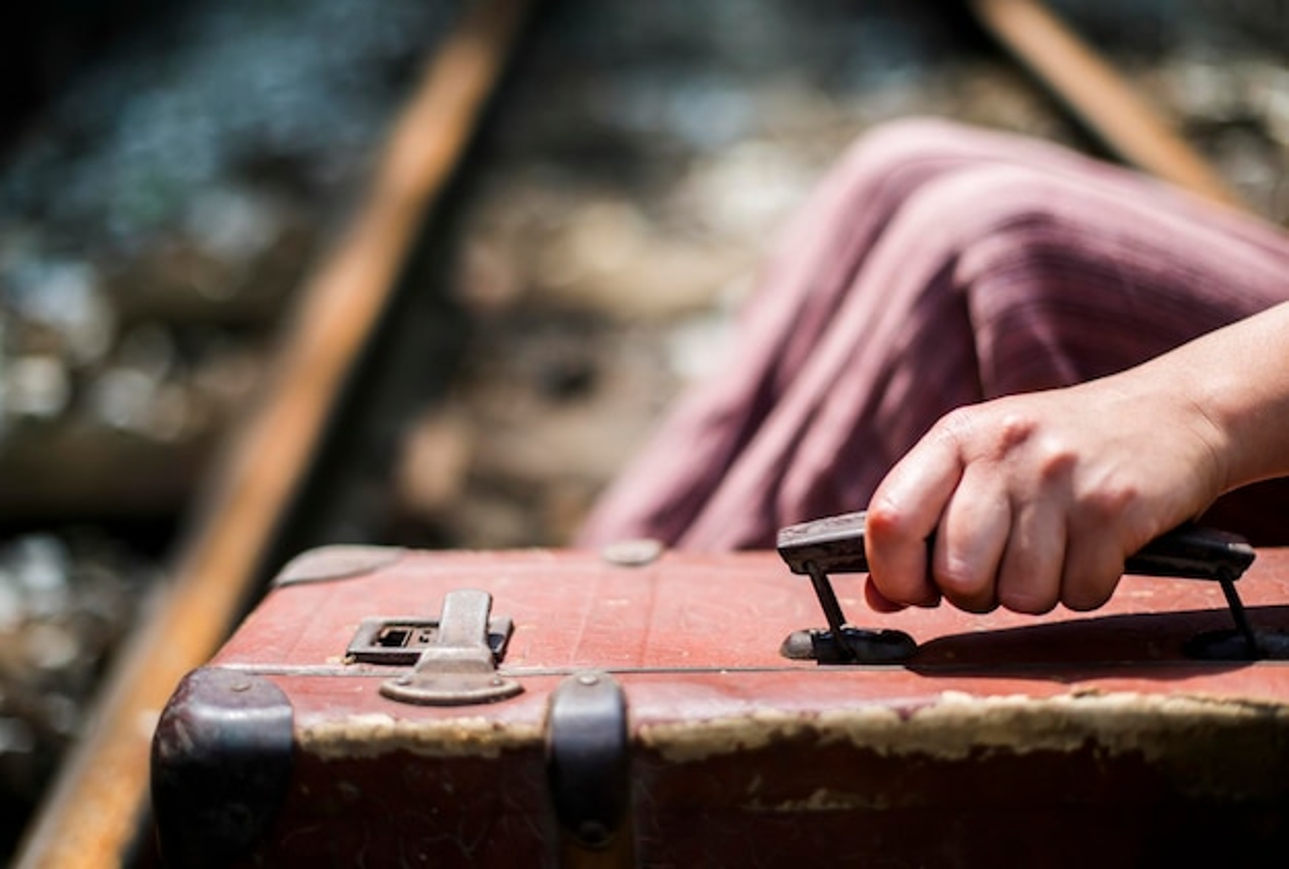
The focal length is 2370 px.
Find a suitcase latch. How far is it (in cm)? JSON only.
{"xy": [451, 655], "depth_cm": 68.7}
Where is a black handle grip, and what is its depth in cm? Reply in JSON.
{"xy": [1150, 561], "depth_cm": 65.5}
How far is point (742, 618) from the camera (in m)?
0.732
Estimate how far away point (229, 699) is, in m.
0.668
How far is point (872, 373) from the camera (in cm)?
85.6
